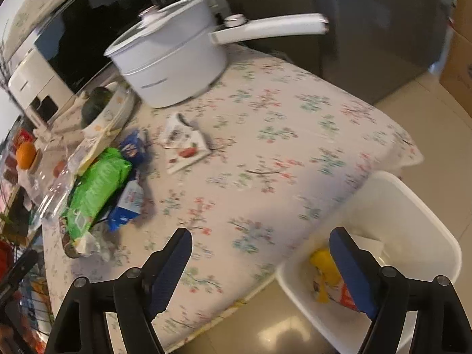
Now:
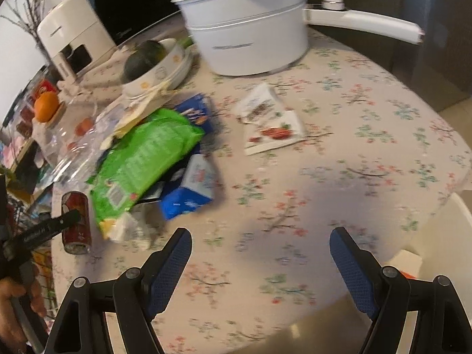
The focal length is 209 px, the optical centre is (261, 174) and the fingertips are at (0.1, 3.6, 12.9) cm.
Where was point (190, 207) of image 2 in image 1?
[124, 221]
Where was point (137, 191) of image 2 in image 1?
[92, 215]
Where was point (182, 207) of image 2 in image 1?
[118, 222]
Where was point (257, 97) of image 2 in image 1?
[170, 125]
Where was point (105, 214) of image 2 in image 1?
[75, 236]
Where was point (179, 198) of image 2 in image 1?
[114, 215]
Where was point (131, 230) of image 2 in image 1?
[91, 244]
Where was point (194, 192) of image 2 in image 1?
[127, 210]
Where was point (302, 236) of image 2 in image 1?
[207, 235]
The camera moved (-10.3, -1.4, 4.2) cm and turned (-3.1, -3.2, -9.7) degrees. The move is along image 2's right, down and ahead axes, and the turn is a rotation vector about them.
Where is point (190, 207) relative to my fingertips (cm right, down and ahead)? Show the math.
Match in image 1: (124, 221)
Lens distortion: too large to triangulate
Depth by eye ≈ 19.4 cm
Right of the camera ≈ -6.9 cm
Down from the camera ≈ 3.2 cm
Offset = (right, down, depth) - fingertips = (-6.9, 3.2, 19.4) - (0.1, 3.6, 12.9) = (-7.0, -0.4, 6.5) cm
Is that point where the fingertips would close? no
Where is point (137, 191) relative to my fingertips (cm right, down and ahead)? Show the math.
Match in image 1: (92, 215)
Lens distortion: too large to triangulate
Depth by eye ≈ 20.1 cm
Right of the camera ≈ -13.6 cm
Down from the camera ≈ 1.9 cm
Offset = (right, down, depth) - fingertips = (-13.6, 1.9, 20.1) - (0.1, 3.6, 12.9) = (-13.7, -1.7, 7.2) cm
Is that point where the fingertips would close? no
